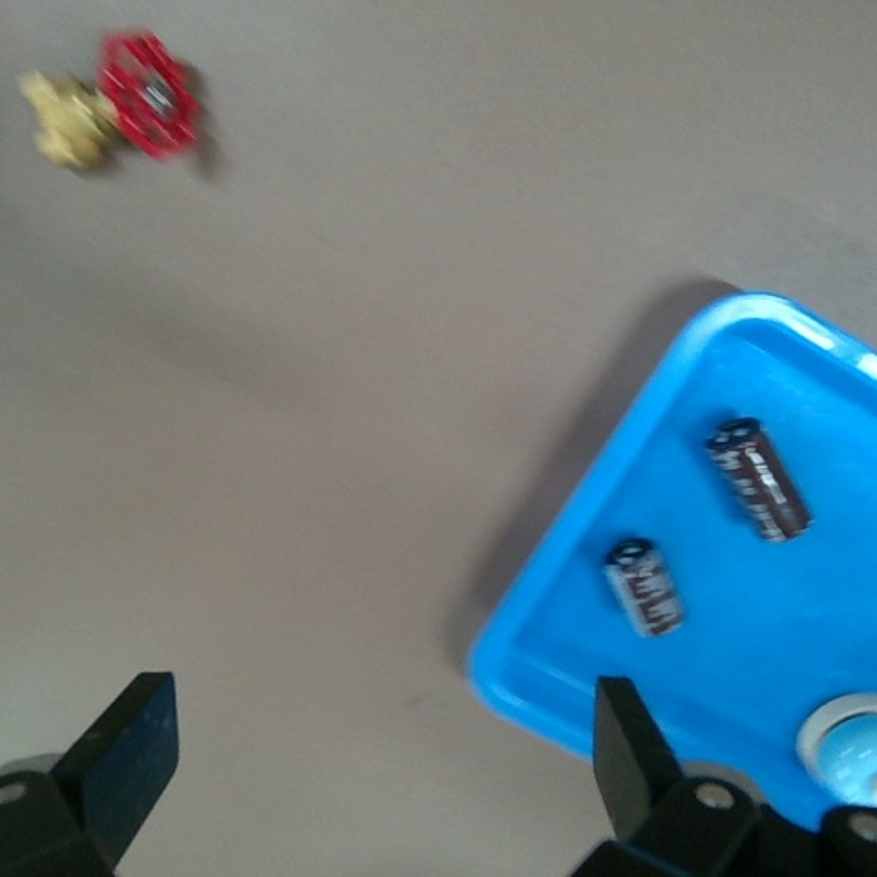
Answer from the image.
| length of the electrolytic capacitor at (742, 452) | 6.6 centimeters. |
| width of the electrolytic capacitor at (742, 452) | 2.5 centimeters. |
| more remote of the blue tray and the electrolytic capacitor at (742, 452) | The blue tray. |
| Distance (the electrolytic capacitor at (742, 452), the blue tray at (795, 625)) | 12.9 centimeters. |
